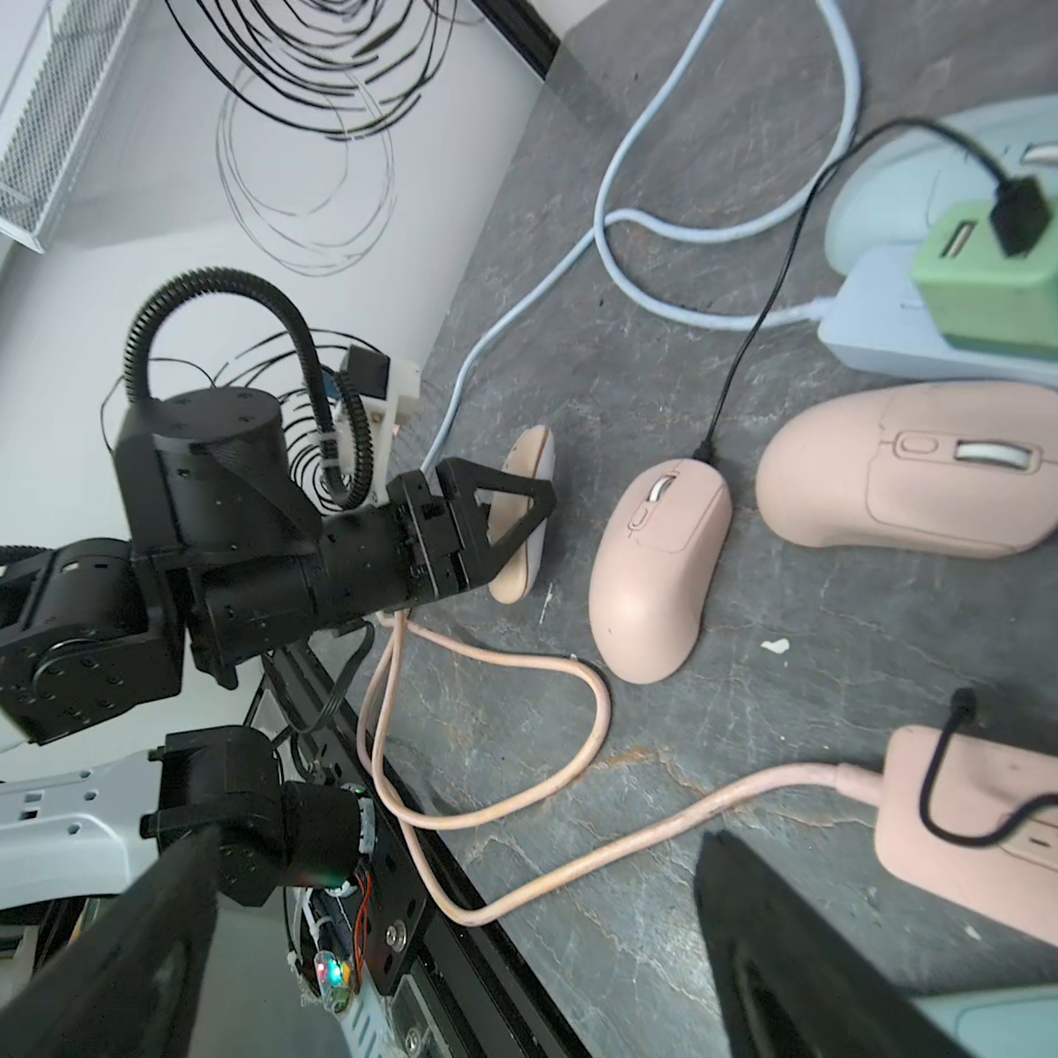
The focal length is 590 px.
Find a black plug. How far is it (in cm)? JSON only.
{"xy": [1020, 214], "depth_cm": 16.2}
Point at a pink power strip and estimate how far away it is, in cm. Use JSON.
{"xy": [1026, 883], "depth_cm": 15.9}
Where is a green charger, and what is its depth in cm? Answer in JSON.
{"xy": [1002, 306], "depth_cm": 17.8}
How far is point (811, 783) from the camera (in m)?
0.219
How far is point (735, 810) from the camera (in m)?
0.249
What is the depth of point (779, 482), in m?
0.251
